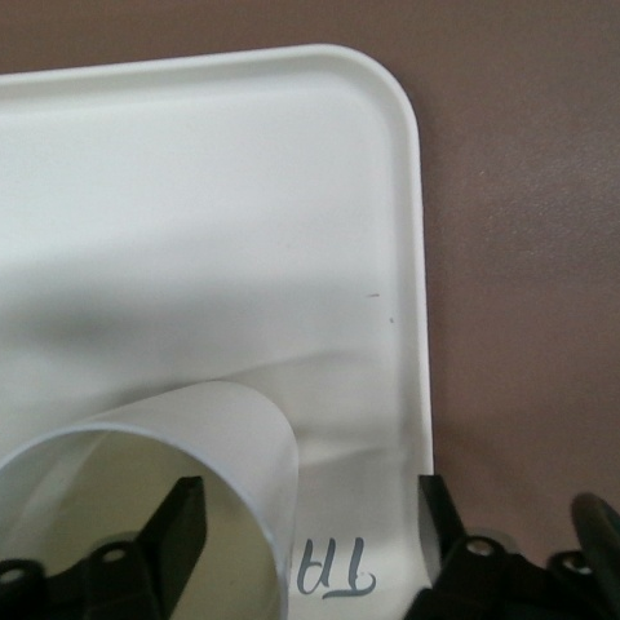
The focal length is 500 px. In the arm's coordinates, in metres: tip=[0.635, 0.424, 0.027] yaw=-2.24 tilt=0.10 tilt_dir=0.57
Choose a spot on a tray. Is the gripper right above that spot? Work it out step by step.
Tray: at (156, 226)
Where the gripper would land: (319, 464)
Error right in the picture ≈ -0.059 m
Error up in the picture ≈ 0.091 m
Picture right, in the arm's axes = (cos(yaw), sin(yaw)) = (cos(-2.24), sin(-2.24)) = (-0.620, -0.784)
Picture up, in the arm's axes = (-sin(yaw), cos(yaw)) = (0.784, -0.620)
Move = error right · picture right + error up · picture up = -0.059 · (-0.620, -0.784) + 0.091 · (0.784, -0.620) = (0.108, -0.010) m
New position = tip + move = (0.635, 0.424) + (0.108, -0.010) = (0.743, 0.414) m
Distance to move = √(0.108² + (-0.010)²) = 0.108 m
Lined up (within 0.02 m)? 0.108 ≥ 0.02, so no
